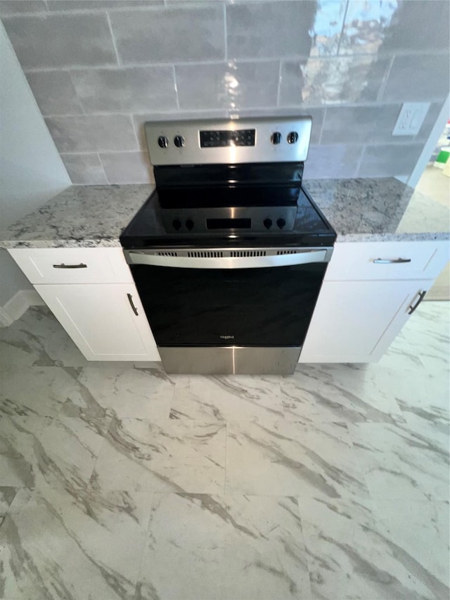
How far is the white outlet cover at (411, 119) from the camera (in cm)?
109.5
